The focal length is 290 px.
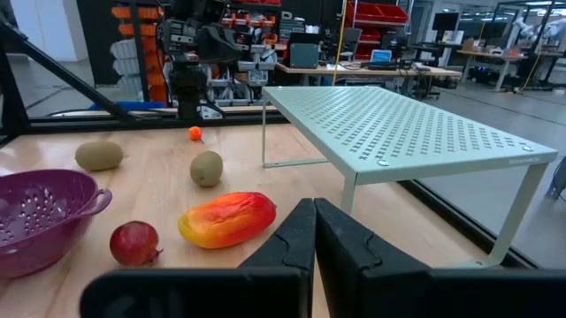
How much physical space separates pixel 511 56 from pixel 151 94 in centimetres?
546.4

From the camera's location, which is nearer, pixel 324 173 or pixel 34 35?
pixel 324 173

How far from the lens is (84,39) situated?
159.70 inches

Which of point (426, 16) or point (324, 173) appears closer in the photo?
point (324, 173)

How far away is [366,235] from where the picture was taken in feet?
0.238

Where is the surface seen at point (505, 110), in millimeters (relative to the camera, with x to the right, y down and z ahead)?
(3157, -699, 4034)

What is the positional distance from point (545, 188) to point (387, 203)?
2.656 m

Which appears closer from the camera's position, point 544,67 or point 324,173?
point 324,173

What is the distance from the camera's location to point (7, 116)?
60.7 cm

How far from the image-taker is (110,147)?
508mm

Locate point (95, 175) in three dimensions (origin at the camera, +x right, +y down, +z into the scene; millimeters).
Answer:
(-333, 28, 497)

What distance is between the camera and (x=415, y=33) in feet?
17.717

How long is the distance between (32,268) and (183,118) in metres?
0.500

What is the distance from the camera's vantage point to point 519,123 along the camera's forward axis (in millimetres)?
3531

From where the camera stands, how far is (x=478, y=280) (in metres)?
0.033

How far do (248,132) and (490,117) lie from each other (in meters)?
4.119

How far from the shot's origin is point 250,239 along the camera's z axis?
369 mm

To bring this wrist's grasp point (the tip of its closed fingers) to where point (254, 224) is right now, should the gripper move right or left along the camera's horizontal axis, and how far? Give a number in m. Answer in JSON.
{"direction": "left", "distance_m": 0.049}

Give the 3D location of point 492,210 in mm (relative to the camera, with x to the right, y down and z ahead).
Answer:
(1410, 348, 1918)

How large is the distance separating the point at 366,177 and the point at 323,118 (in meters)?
0.137

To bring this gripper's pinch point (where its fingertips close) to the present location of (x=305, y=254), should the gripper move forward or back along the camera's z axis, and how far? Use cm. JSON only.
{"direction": "back", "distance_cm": 4.6}

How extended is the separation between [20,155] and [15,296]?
1.301 feet

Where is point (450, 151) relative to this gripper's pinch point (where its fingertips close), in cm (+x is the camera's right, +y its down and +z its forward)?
(15.1, -2.6, 16.6)

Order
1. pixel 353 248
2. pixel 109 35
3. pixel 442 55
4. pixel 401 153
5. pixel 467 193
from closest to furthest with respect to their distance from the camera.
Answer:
pixel 353 248 < pixel 401 153 < pixel 467 193 < pixel 109 35 < pixel 442 55

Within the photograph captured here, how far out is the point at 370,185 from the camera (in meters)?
0.518

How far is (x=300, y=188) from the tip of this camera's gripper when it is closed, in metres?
0.387

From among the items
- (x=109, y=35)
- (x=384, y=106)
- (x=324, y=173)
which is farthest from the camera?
(x=109, y=35)
